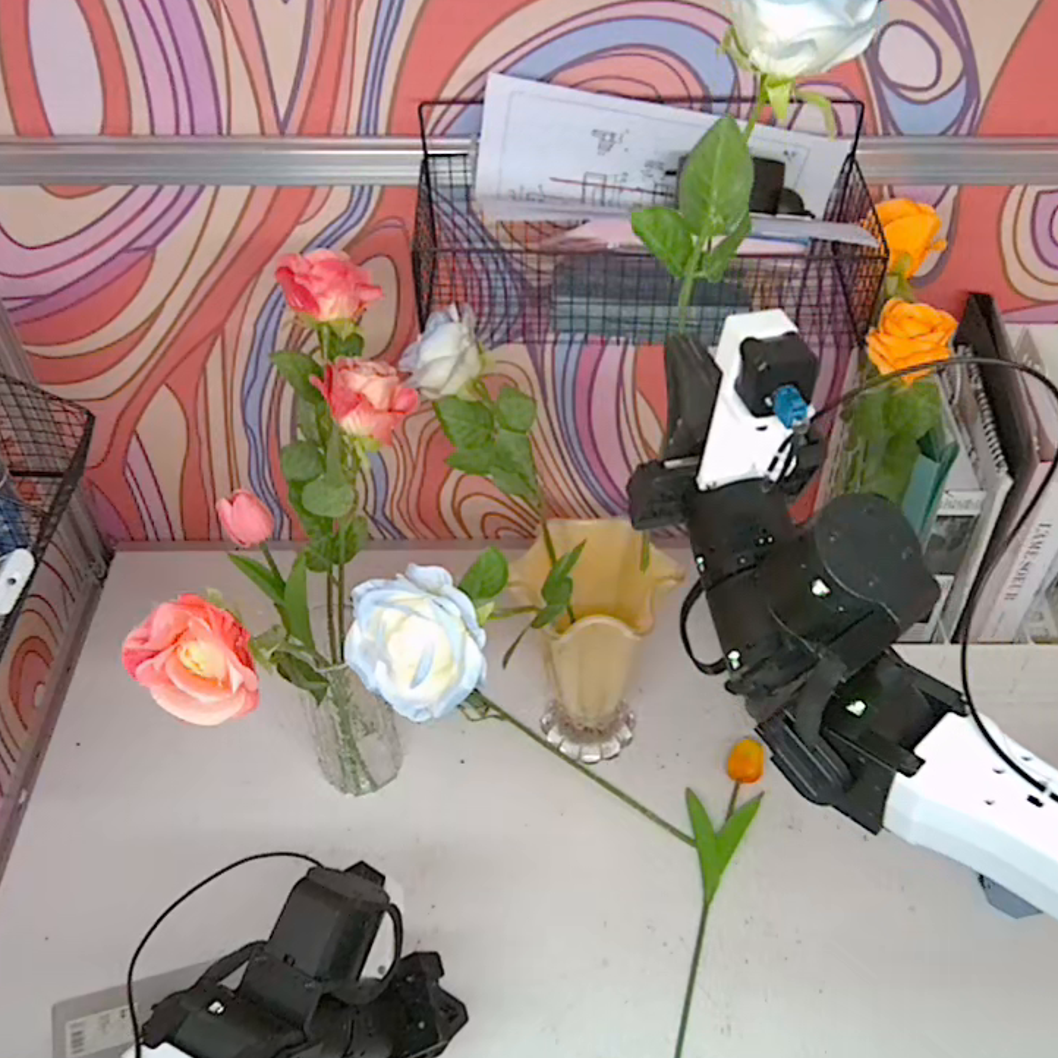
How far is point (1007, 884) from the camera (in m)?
0.519
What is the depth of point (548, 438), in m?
1.165
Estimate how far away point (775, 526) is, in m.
0.569
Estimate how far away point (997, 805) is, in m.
0.507
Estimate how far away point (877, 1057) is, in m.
0.870
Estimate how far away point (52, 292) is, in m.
1.019
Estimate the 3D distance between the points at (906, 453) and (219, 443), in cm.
71.2
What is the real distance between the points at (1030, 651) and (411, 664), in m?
0.679
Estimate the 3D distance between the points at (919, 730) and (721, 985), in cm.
44.7
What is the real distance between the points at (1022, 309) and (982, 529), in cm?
26.9
